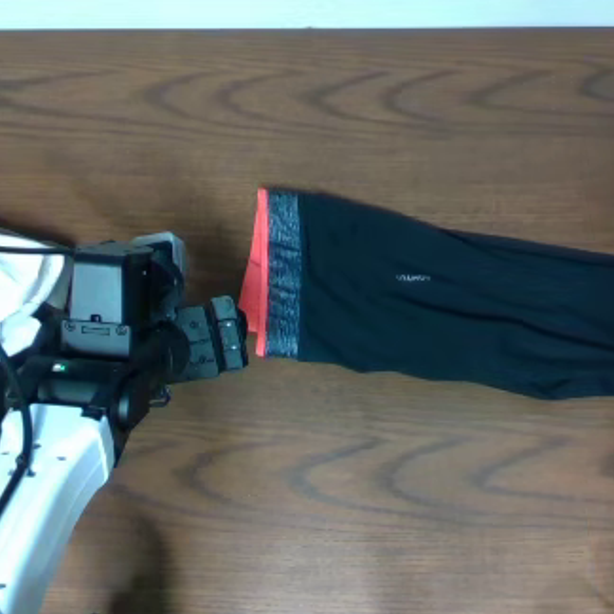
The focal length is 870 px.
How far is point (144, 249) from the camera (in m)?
0.651
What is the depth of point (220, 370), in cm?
75.2
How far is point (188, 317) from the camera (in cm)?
74.1
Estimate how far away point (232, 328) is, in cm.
75.6
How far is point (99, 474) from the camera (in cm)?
56.8
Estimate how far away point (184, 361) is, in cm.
74.4
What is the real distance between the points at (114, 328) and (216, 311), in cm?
14.9
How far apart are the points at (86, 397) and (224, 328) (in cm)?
20.7
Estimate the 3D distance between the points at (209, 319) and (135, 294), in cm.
10.7
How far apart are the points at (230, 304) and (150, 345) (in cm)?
9.6
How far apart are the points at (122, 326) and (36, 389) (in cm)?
8.1
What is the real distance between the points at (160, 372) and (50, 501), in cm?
20.6
